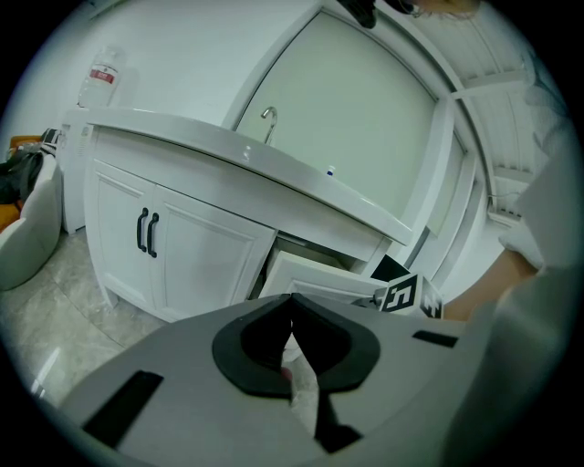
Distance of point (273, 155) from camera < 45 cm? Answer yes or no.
yes
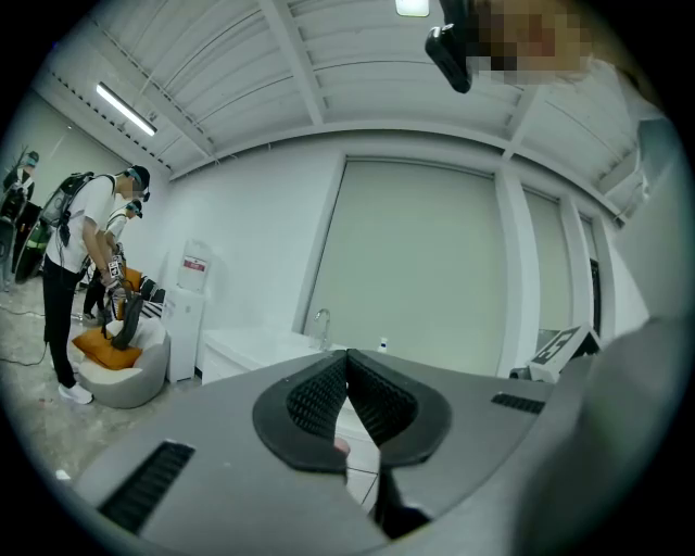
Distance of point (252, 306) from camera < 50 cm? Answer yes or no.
no
